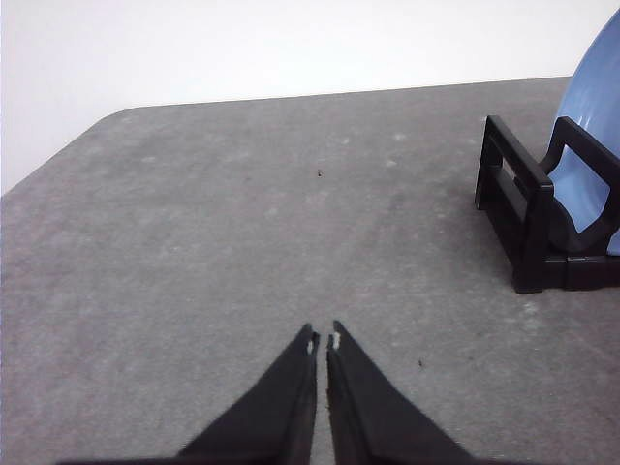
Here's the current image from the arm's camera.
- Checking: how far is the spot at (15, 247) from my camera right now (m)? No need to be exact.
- About 0.40 meters.
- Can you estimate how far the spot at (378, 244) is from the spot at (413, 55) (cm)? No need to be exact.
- About 42 centimeters.
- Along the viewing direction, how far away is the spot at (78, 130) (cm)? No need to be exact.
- About 75 centimeters.
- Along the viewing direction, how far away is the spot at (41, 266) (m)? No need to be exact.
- About 0.37 meters.
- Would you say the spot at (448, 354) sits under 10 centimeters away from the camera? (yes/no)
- No.
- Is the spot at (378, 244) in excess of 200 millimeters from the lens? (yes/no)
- Yes.
